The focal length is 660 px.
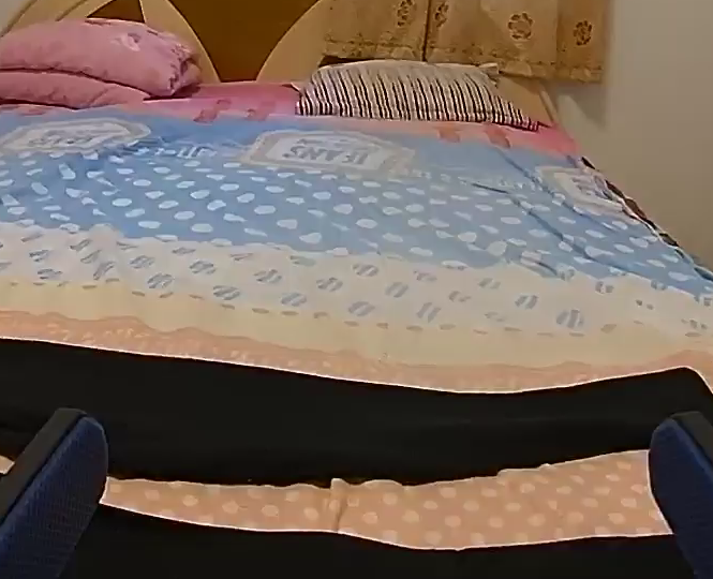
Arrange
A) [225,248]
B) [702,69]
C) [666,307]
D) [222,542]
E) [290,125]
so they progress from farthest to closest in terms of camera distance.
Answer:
[702,69]
[290,125]
[225,248]
[666,307]
[222,542]

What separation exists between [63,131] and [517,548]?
4.240 ft

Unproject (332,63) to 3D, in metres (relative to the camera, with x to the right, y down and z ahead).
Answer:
(-0.074, -0.682, 1.912)

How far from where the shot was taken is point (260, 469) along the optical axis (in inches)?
15.75

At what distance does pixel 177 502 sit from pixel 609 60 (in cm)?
201.0

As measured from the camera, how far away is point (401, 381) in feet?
1.787

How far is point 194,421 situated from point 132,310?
0.219m

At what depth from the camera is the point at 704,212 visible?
2.113 meters

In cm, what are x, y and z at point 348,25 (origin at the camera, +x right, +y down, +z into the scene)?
(-2.6, -78.9, 185.8)

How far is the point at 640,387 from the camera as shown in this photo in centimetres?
50.1

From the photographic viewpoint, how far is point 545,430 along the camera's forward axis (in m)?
0.437

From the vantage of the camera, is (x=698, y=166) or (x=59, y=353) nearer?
(x=59, y=353)

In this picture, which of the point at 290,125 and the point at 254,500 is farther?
the point at 290,125

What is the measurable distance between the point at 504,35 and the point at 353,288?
1468 mm

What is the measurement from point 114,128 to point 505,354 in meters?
1.076

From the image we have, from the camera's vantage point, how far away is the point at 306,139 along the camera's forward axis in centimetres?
134.9

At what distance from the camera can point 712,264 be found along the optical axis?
2124mm

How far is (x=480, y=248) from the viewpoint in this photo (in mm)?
839

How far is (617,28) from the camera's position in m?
1.890

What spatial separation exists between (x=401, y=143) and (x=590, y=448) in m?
1.032

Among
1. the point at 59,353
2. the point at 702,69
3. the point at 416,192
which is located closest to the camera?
the point at 59,353

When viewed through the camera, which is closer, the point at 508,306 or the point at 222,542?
the point at 222,542

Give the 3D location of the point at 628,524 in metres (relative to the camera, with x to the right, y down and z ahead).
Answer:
(0.156, 0.140, 0.343)
